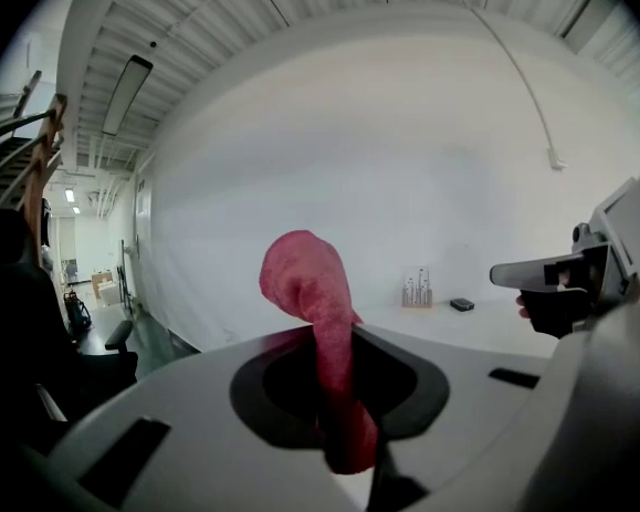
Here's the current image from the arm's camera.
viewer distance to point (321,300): 89 millimetres.
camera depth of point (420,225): 506 millimetres.
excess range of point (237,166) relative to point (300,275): 651 millimetres.
